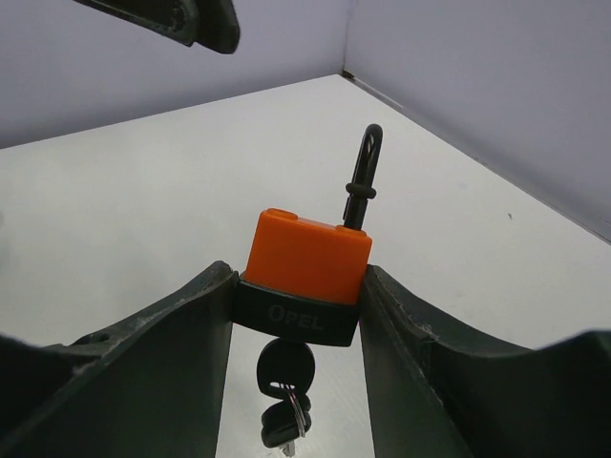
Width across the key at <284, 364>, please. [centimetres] About 2.1 centimetres across.
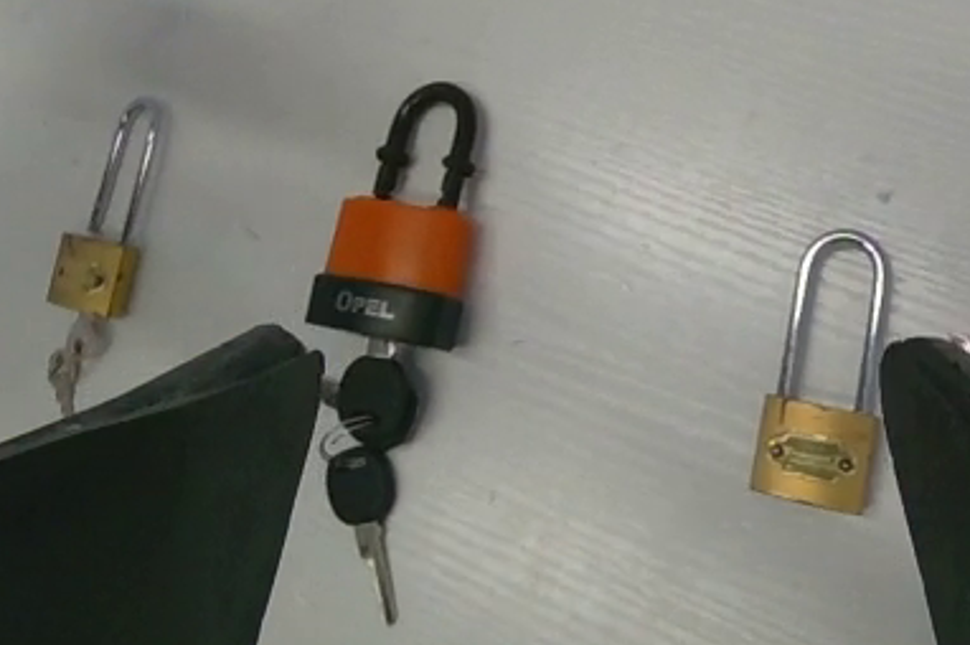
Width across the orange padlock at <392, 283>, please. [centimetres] About 4.0 centimetres across.
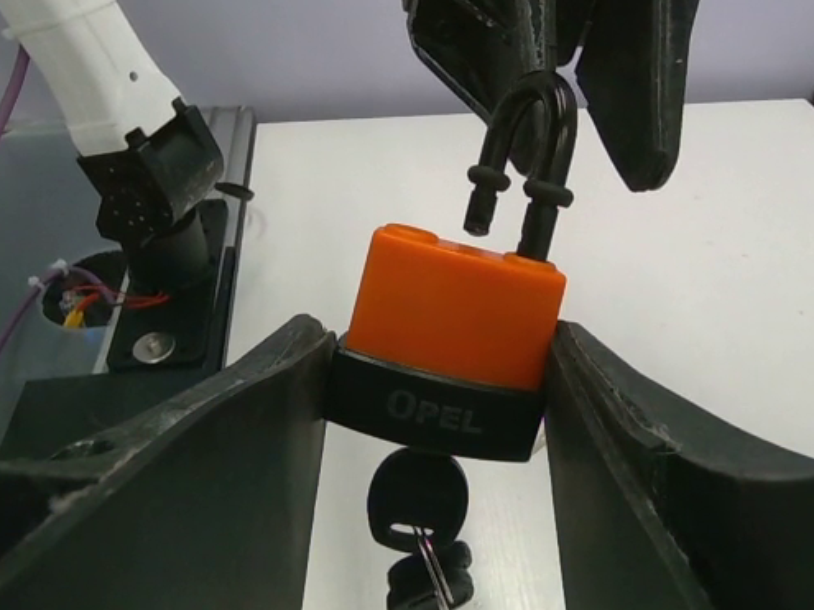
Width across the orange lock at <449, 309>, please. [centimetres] About 2.7 centimetres across.
